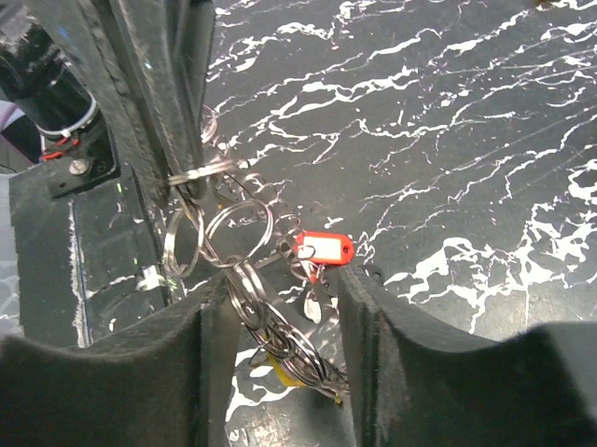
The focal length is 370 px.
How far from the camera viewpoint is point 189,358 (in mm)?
77

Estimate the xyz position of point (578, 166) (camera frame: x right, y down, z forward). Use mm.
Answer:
(228, -50, 295)

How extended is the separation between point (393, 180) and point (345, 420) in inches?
7.43

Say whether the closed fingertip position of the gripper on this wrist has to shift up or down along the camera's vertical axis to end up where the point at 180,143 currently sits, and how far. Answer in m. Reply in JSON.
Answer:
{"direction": "up", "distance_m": 0.039}

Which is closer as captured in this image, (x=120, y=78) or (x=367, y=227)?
(x=120, y=78)

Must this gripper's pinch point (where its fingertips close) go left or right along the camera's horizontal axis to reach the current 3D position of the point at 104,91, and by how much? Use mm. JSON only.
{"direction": "left", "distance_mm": 40}

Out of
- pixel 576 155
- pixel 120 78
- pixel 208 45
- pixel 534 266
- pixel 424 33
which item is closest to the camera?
pixel 120 78

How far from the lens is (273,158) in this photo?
1.118ft

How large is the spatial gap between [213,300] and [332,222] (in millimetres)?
205

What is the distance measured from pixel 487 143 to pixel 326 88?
6.43 inches

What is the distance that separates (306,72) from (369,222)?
19.3 cm

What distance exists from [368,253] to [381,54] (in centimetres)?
23.1

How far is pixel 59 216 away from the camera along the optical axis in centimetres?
34.4

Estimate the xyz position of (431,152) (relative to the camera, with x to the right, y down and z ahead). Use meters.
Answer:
(0.116, -0.066, 0.320)

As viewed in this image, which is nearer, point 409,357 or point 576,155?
point 409,357

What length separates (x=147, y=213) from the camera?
0.336 metres

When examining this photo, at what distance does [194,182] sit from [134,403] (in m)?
0.064

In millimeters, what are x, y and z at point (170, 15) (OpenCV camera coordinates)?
(-33, -54, 92)

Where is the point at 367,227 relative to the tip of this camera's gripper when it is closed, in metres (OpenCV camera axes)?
(0.063, -0.016, 0.145)

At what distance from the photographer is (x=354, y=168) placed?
32.3 cm

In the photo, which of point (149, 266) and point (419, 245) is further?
point (149, 266)

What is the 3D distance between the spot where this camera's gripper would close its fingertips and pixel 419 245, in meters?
0.166

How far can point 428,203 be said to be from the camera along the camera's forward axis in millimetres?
297

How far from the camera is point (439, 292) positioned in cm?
26.3

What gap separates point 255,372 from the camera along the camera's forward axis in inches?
10.02

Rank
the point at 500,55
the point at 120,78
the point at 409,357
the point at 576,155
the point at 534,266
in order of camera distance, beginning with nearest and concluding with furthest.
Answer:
1. the point at 409,357
2. the point at 120,78
3. the point at 534,266
4. the point at 576,155
5. the point at 500,55

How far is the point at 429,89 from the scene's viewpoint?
355 millimetres
